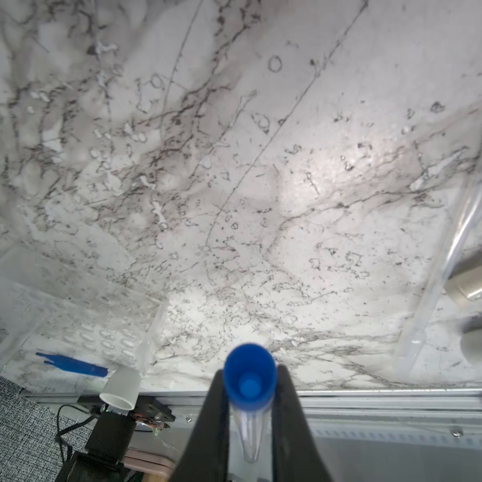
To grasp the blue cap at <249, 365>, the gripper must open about 1.5 centimetres.
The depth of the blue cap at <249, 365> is 7.6 centimetres.
